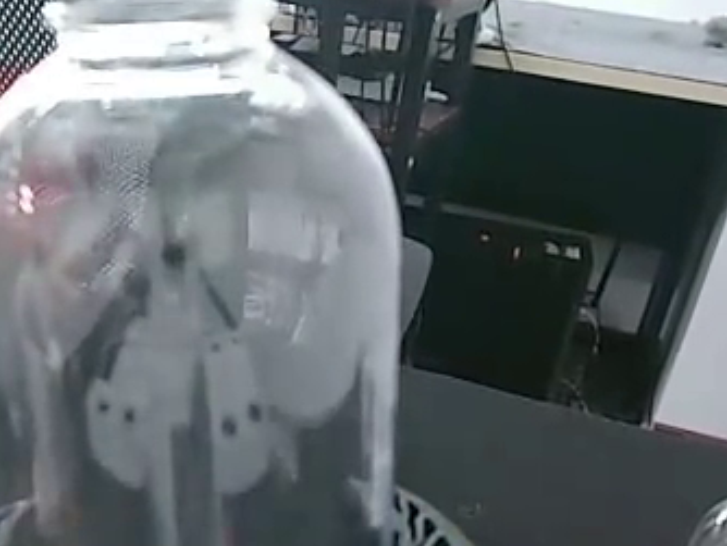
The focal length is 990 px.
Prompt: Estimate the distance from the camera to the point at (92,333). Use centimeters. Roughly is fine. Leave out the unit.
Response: 9

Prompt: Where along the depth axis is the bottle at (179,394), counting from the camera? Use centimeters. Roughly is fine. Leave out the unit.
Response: 10

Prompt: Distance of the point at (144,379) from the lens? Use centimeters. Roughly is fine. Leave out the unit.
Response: 10

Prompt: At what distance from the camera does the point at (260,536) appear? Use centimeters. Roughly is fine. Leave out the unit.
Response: 10

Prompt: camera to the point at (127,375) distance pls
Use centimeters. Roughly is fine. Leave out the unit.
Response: 10

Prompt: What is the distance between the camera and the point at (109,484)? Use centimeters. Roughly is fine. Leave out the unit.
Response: 10

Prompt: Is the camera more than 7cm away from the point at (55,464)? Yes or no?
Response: Yes.

